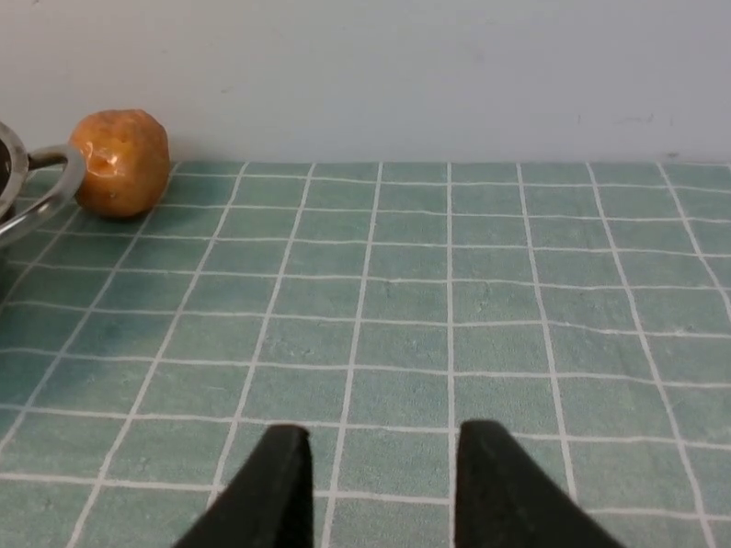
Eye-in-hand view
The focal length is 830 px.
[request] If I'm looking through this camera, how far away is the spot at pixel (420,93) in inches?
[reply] ~22.0 inches
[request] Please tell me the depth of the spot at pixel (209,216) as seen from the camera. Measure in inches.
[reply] ~20.7 inches
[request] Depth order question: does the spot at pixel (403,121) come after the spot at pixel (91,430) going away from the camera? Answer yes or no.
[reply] yes
